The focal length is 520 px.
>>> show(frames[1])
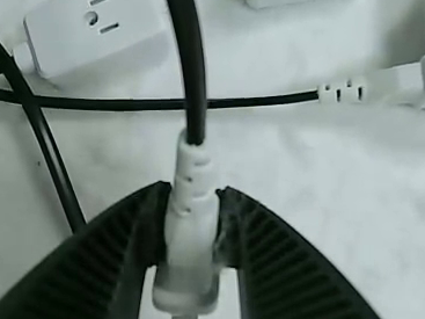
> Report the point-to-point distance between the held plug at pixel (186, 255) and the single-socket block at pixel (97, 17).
Around 98 millimeters
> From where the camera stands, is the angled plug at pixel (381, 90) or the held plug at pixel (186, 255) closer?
The held plug
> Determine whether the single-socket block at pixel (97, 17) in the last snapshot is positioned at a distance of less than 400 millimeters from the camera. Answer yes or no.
Yes
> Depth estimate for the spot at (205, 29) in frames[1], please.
Around 196 millimeters
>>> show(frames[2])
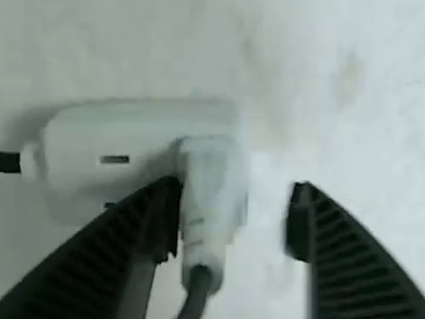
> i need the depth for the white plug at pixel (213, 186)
Around 122 millimeters
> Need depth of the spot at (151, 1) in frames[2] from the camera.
Around 128 millimeters
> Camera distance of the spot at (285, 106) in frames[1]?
Around 188 millimeters
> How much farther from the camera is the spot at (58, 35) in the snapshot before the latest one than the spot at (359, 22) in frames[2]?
53 millimeters
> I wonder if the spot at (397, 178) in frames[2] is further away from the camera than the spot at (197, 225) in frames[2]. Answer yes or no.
Yes
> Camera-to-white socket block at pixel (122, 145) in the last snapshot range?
Around 137 millimeters
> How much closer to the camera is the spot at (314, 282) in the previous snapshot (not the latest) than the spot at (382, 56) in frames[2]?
31 millimeters
